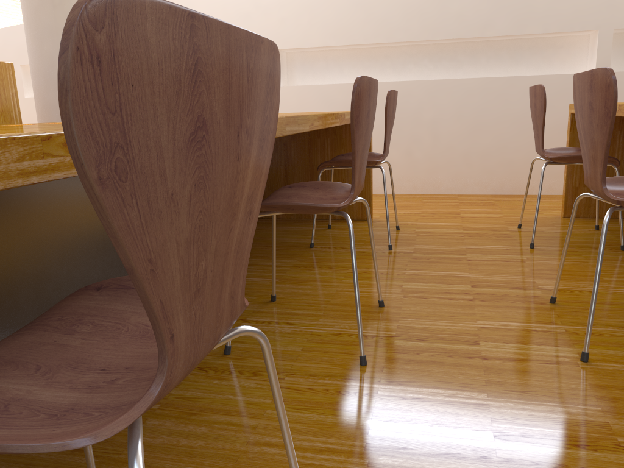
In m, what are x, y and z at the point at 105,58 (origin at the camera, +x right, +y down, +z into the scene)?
(-0.12, -0.10, 0.31)

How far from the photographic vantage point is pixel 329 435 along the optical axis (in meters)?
1.05

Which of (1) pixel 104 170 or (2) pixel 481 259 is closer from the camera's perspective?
(1) pixel 104 170

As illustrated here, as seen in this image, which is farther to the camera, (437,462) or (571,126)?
(571,126)

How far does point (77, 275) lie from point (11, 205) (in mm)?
342

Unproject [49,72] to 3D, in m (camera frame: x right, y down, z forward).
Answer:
(-1.10, -0.68, 2.26)

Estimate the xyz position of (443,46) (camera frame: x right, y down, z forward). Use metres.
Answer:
(0.94, -1.34, 3.84)

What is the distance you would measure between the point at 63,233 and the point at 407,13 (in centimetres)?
287

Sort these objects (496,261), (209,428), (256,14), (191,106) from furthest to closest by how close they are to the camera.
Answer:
(256,14) > (496,261) > (209,428) > (191,106)

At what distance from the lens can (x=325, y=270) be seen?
213 cm

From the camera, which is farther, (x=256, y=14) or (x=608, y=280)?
(x=256, y=14)

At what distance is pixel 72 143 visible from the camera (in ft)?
0.99

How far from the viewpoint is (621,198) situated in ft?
4.16

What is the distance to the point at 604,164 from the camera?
4.26 ft

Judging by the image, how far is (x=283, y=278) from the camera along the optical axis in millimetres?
2043

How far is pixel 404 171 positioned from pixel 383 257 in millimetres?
1728

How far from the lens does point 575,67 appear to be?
3.68m

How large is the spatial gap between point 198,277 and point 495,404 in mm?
892

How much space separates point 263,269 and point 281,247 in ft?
1.16

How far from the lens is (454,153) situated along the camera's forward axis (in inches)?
149

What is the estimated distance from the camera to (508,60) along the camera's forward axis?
3.76 metres

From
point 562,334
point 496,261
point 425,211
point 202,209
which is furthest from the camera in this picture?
point 425,211

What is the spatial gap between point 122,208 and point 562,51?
3.99 metres
